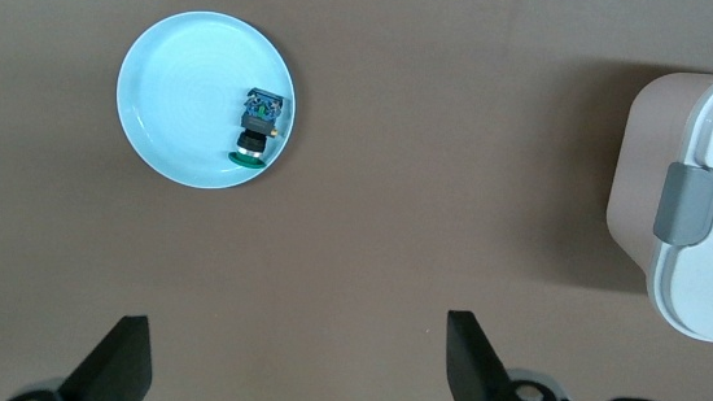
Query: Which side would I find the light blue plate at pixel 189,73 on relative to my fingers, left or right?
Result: left
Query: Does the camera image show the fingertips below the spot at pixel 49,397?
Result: no
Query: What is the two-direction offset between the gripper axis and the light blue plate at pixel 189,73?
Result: 13.9 cm left; 9.1 cm up
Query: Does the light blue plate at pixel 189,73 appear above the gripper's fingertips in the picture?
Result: yes
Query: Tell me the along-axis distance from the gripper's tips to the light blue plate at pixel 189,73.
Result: 36.5 cm
